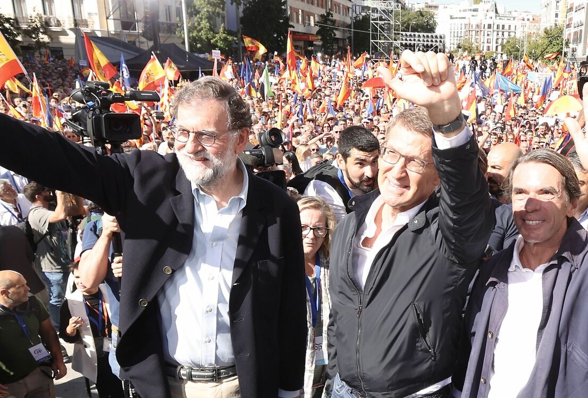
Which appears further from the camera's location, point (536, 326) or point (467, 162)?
point (536, 326)

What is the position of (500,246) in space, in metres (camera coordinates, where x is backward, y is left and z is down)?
(-2.68, -1.02, 0.23)

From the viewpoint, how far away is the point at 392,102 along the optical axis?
16.3 m

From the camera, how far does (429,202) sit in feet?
7.10

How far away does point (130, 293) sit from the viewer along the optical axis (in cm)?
195

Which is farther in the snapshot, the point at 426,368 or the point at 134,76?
the point at 134,76

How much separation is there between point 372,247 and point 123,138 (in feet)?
3.83

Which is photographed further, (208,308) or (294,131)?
(294,131)

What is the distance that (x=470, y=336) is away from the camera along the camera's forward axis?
7.35 ft

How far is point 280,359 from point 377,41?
245ft

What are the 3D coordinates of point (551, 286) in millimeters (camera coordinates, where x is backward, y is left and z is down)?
(-2005, -938, 317)

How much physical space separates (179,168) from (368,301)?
3.09 ft

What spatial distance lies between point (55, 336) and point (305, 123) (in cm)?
982

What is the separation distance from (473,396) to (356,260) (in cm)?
69

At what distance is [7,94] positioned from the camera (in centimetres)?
1160

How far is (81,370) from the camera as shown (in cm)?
375

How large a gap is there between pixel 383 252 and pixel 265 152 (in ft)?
4.84

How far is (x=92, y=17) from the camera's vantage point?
33769 millimetres

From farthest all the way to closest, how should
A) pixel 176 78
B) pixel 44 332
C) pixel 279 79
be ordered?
1. pixel 279 79
2. pixel 176 78
3. pixel 44 332

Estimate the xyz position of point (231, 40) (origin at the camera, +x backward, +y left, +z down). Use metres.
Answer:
(-32.76, 4.03, -10.14)

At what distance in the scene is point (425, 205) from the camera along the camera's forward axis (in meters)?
2.16

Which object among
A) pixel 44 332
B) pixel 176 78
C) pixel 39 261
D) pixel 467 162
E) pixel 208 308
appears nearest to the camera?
pixel 467 162

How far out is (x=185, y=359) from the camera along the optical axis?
2.06m
